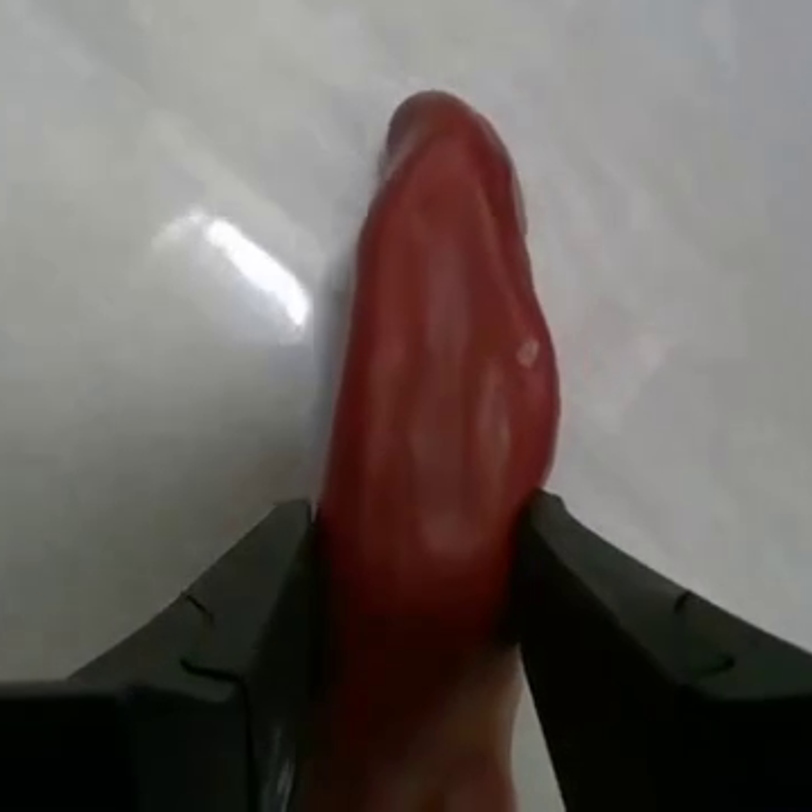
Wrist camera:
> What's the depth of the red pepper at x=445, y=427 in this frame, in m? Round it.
That's 0.10 m.
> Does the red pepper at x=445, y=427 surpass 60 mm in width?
no
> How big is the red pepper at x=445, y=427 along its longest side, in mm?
It measures roughly 90 mm.
